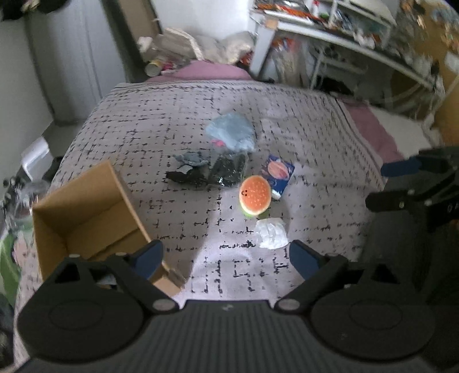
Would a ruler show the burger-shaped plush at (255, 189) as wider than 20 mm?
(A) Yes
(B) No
A

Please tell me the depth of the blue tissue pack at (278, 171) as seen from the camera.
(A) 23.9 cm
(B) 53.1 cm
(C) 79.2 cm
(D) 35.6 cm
D

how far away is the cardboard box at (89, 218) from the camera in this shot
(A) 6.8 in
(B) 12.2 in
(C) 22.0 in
B

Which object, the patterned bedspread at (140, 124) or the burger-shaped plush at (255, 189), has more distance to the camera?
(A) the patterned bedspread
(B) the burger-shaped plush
A

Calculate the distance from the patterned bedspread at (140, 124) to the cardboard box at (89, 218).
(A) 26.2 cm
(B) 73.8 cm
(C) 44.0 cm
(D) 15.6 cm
A

